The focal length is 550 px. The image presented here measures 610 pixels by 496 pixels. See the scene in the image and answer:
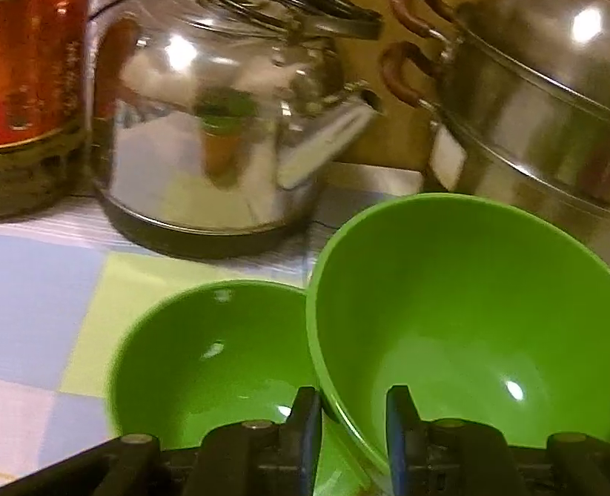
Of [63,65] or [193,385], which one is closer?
[193,385]

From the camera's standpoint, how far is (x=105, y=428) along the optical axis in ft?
1.084

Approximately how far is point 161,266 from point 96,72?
0.173 metres

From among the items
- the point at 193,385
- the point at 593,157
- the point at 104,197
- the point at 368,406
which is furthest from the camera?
the point at 104,197

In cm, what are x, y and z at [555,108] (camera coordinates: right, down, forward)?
(17.6, -10.1, 35.7)

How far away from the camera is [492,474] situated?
8.1cm

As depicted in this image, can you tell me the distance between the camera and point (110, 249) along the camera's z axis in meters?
0.463

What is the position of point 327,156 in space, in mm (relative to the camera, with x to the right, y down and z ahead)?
(16, -68, 404)

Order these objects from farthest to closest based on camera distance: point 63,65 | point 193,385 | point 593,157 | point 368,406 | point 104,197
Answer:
1. point 104,197
2. point 63,65
3. point 593,157
4. point 193,385
5. point 368,406

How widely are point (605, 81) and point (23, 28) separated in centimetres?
43.0

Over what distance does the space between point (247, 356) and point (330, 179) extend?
30.9 cm

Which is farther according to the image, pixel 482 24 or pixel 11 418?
pixel 482 24

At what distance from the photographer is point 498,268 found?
23.7 centimetres

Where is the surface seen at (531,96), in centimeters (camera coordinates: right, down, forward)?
(16.1, -11.1, 36.5)

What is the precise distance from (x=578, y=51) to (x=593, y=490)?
13.77 inches

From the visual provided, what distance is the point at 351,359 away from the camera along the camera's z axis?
8.39 inches

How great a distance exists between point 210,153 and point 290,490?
1.164ft

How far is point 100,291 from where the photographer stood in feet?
1.388

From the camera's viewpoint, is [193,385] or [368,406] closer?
[368,406]

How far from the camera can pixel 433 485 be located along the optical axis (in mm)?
97

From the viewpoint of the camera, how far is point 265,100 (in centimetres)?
41.2

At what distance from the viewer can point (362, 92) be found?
1.172 ft

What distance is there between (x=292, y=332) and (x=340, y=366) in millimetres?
126
